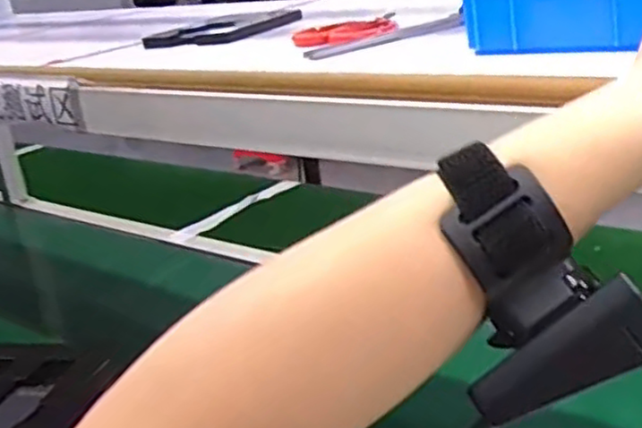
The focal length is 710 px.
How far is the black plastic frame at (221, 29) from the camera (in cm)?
68.3
